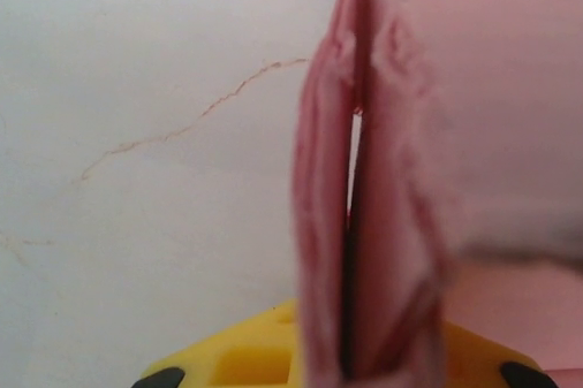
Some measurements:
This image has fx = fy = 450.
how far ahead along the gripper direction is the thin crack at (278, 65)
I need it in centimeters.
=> 6.6 cm
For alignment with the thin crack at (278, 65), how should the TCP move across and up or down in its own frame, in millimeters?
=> left by 20 mm, up by 36 mm
